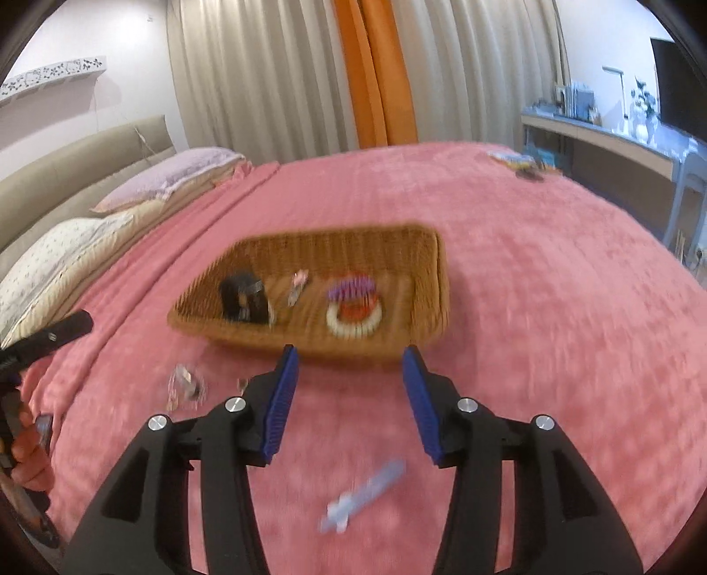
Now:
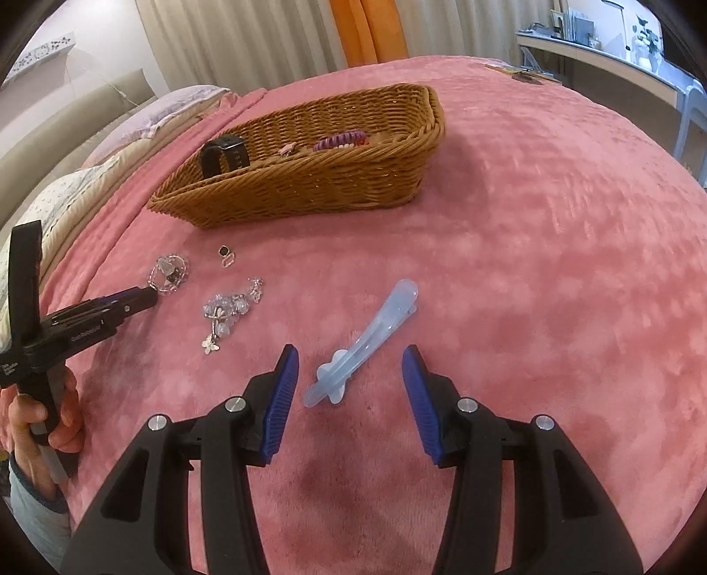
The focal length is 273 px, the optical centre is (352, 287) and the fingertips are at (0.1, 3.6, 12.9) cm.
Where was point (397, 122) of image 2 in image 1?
[405, 265]
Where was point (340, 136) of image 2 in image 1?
[352, 283]
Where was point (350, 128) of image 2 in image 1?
[361, 263]
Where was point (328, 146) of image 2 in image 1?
[340, 297]
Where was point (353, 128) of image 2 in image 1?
[363, 263]
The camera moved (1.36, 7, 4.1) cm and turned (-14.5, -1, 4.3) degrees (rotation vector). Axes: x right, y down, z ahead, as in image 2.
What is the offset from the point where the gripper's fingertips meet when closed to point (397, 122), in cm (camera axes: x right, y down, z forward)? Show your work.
Same point in image 1: (405, 265)
Lens distortion: too large to triangulate
Depth by eye ≈ 26.0 cm
Right of the camera ≈ 5.0 cm
Down from the camera ≈ -18.3 cm
From the fingertips = (right, down, depth) − fingertips = (5.0, -18.3, 26.0) − (0.1, 3.6, 12.9) = (4.9, -21.9, 13.1) cm
Would closing now pinch that exact spot? no
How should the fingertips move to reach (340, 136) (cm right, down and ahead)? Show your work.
Same point in image 1: (352, 283)
Lens distortion: too large to triangulate
Depth by eye ≈ 21.5 cm
Right of the camera ≈ -1.0 cm
Down from the camera ≈ -13.3 cm
From the fingertips = (right, down, depth) − fingertips = (-1.0, -13.3, 21.5) − (0.1, 3.6, 12.9) = (-1.1, -16.9, 8.6) cm
Would closing now pinch that exact spot? no
